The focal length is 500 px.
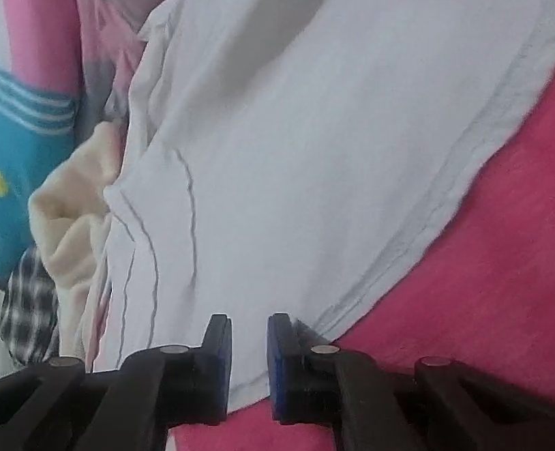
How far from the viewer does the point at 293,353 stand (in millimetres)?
104

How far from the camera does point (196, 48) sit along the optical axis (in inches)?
17.57

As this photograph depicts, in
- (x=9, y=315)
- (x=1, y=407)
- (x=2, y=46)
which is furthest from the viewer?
(x=9, y=315)

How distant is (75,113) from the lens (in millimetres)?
793

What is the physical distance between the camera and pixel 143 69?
0.559 m

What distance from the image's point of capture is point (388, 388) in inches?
3.30

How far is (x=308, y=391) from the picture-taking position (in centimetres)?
9.2

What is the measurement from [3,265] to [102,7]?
562mm

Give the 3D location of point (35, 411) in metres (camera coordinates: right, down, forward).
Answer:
(-0.037, 0.029, 0.068)

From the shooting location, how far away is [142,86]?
21.41 inches

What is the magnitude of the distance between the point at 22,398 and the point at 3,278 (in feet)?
3.338

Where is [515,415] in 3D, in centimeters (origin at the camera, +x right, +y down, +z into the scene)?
(3.9, 3.1, 7.2)

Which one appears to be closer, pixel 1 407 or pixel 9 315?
pixel 1 407

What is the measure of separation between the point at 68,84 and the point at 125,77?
4.55 inches

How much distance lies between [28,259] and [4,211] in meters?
0.107

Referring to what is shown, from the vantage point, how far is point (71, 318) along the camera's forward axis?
0.741 m

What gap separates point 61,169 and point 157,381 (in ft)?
2.435

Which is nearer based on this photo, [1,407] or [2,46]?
[1,407]

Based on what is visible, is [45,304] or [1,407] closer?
[1,407]

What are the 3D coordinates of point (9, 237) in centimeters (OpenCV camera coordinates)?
(-51.7, 2.8, 89.5)

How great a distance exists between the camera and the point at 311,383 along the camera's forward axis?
94mm

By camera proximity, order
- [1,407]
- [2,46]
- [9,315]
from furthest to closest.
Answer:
[9,315] > [2,46] > [1,407]

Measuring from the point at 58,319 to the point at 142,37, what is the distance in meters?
0.514
